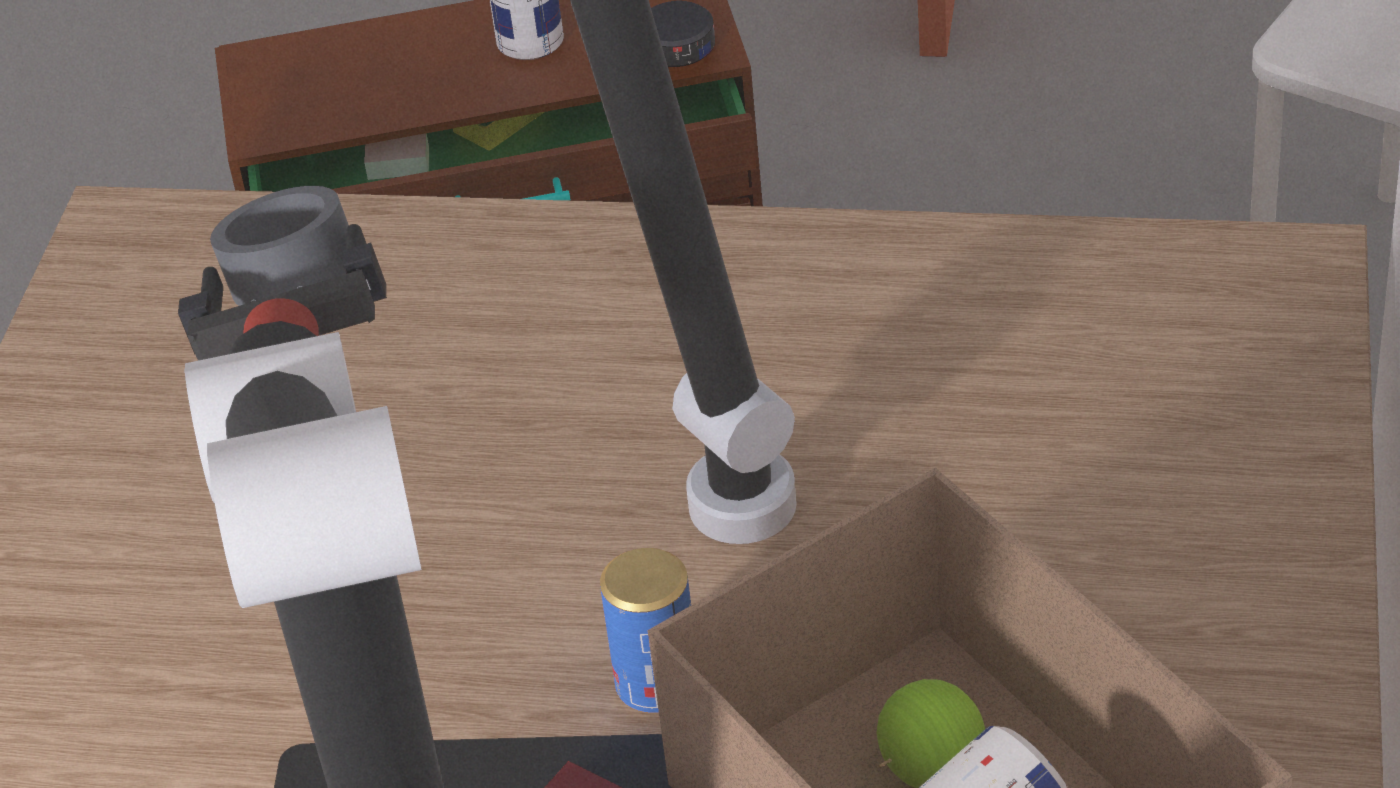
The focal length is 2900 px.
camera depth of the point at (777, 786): 1.98 metres
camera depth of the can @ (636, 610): 2.15 metres
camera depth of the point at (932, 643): 2.26 metres
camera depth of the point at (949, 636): 2.26 metres
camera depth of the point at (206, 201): 2.75 metres
